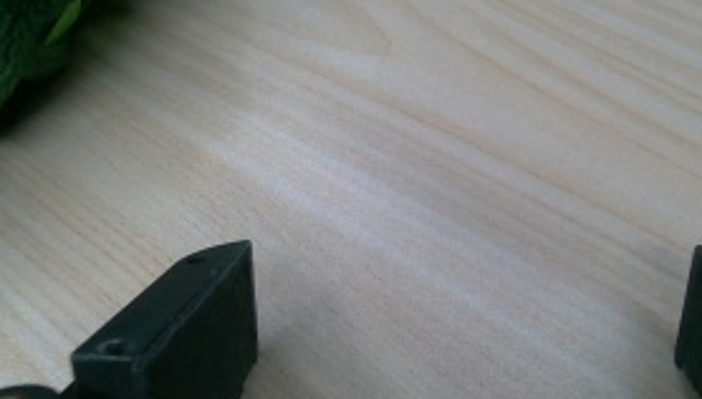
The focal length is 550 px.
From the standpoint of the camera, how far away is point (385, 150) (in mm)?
128

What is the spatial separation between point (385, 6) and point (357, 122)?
42 mm

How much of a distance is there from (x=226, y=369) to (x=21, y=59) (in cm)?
9.5

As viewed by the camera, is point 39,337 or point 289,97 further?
point 289,97

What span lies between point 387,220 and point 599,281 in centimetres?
4.5

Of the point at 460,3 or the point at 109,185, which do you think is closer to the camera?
the point at 109,185

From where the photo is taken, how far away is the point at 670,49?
0.14 m

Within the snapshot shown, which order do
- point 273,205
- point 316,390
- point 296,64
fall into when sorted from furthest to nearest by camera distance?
point 296,64 > point 273,205 > point 316,390

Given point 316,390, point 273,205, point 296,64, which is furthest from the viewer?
point 296,64

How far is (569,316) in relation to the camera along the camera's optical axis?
0.10 metres

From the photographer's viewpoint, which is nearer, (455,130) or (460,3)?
(455,130)

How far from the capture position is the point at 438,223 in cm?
11.6

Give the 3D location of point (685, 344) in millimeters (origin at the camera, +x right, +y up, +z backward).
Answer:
(58, -25, -88)

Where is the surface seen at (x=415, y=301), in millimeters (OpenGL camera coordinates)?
(13, -20, -107)

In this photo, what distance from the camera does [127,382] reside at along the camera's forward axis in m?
0.06

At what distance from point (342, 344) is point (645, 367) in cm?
5.7

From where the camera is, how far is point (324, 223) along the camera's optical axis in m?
0.12

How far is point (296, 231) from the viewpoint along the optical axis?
0.12 m

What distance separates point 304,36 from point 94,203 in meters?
0.07

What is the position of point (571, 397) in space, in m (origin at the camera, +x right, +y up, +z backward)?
(0.040, -0.036, -0.094)

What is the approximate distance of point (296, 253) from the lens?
115mm

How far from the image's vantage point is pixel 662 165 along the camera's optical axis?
0.387ft
